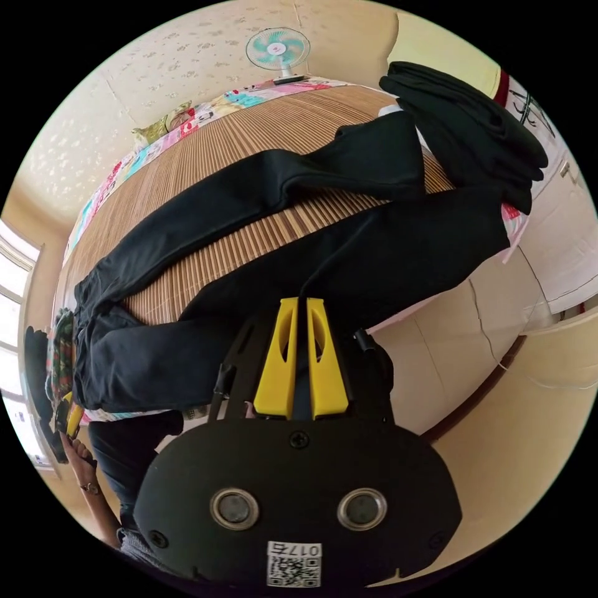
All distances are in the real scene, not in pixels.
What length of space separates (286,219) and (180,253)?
0.160 meters

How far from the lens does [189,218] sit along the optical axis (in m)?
0.213

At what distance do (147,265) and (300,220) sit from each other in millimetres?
251

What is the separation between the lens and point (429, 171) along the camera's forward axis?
0.682 feet

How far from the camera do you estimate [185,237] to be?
0.214 metres

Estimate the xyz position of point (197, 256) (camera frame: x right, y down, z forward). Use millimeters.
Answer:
(-147, -70, 218)

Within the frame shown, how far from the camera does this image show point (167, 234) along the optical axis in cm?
21.5

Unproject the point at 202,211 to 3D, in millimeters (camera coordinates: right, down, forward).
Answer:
(-143, -137, 211)

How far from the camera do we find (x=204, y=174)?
12.01 inches

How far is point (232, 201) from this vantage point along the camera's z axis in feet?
0.691

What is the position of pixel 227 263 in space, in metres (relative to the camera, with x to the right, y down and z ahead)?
(-0.094, -0.053, 0.209)

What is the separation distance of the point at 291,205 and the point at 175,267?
0.191 metres

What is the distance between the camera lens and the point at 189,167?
33.1 centimetres

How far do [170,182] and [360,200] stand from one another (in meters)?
0.499

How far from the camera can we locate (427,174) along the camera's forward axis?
20.6cm

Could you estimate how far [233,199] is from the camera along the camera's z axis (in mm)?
210
